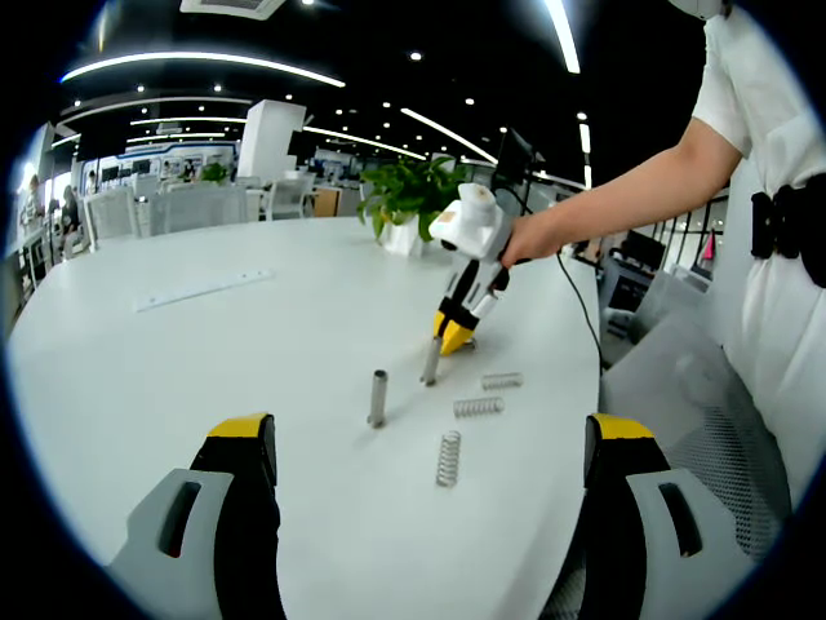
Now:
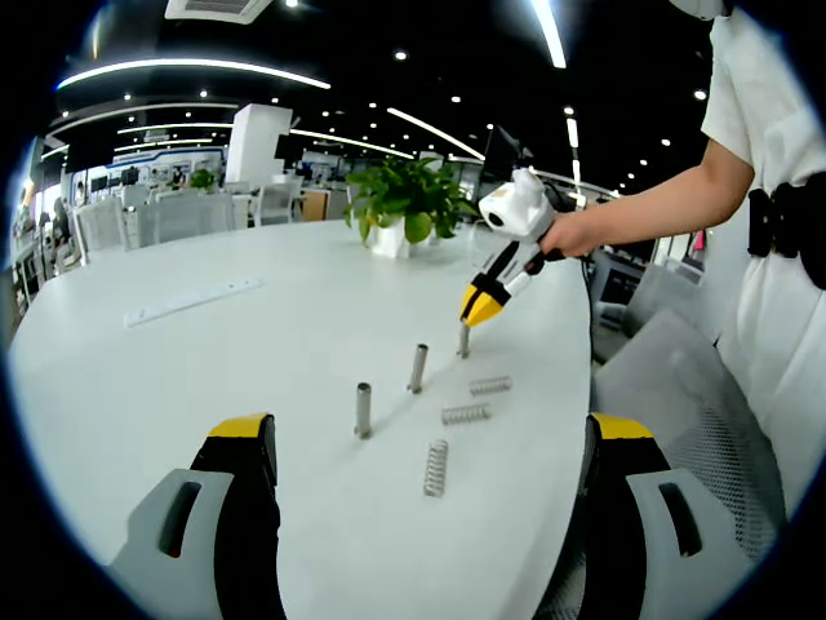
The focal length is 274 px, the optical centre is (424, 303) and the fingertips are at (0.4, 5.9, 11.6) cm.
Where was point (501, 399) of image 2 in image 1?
[511, 394]
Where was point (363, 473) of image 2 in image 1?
[375, 462]
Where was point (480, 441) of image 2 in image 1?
[492, 433]
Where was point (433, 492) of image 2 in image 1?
[445, 483]
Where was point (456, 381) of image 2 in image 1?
[467, 376]
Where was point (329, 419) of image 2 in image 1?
[341, 409]
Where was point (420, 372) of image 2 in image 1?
[434, 365]
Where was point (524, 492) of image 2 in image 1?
[534, 486]
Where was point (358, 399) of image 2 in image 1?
[373, 387]
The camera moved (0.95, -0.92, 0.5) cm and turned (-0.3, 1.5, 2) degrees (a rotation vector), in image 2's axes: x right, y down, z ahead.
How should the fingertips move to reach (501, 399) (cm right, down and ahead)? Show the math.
Same point in image 1: (511, 394)
Lens distortion: small
Corrected for the turn = (511, 394) rotated by (0.3, -1.5, -2) degrees = (506, 389)
Disparity in y = 389 − 399 = -10 px
Pixels from centre = 389 − 303 = 86 px
Depth = (focal length × move down − pixels from centre × move ahead) ÷ disparity = (274 × (-0.92) − 86 × 0.5) ÷ (-10) = (-252.08 − 43) ÷ (-10) = -295.08 ÷ (-10) = 29.5 cm
Right of the camera ≈ 8.9 cm
Down from the camera ≈ 11.2 cm
From the fingertips = (right, down, depth) − fingertips = (8.9, 11.2, 29.5) − (0.4, 5.9, 11.6) = (8.5, 5.3, 17.9) cm
Between the fingers? no
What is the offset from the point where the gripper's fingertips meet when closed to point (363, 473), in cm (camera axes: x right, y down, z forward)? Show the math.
Same point in image 1: (375, 462)
Lens distortion: too large to triangulate
Depth by eye ≈ 18.9 cm
Right of the camera ≈ -5.0 cm
Down from the camera ≈ 13.9 cm
From the fingertips = (right, down, depth) − fingertips = (-5.0, 13.9, 18.9) − (0.4, 5.9, 11.6) = (-5.4, 8.0, 7.3) cm
Between the fingers? no
